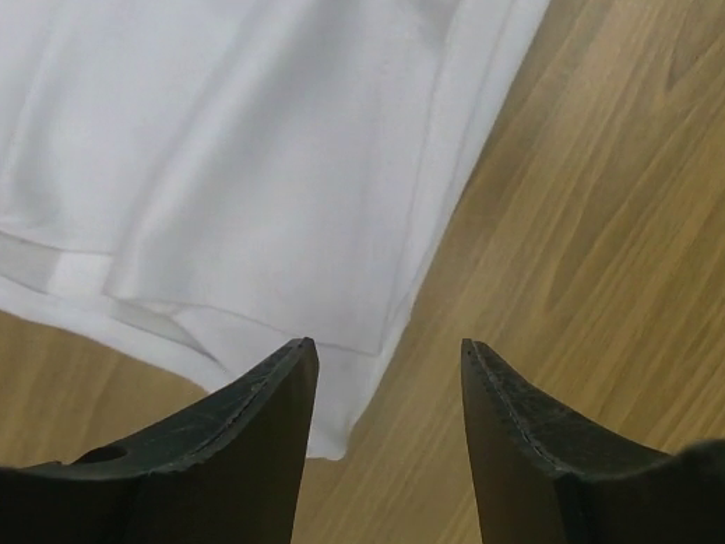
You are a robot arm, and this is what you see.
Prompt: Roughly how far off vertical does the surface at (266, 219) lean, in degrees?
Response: 89 deg.

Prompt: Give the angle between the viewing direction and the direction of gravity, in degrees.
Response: 14 deg.

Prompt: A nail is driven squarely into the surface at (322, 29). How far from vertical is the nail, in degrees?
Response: 0 deg.

